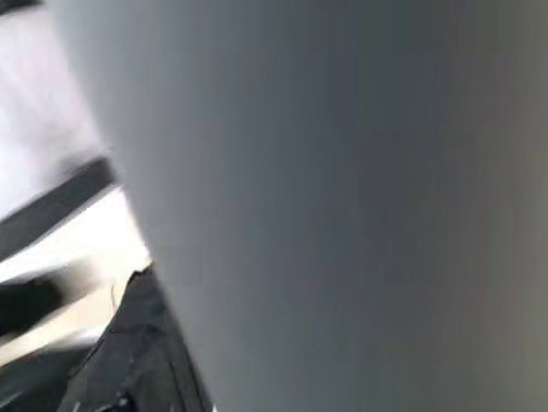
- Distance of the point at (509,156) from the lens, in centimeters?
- 4.5 cm
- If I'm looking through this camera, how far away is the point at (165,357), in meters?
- 0.064 m
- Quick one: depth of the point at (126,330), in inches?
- 2.6 in
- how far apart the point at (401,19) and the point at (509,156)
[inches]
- 0.7 in
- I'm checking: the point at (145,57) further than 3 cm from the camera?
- yes
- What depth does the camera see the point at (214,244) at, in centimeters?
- 5.1 cm
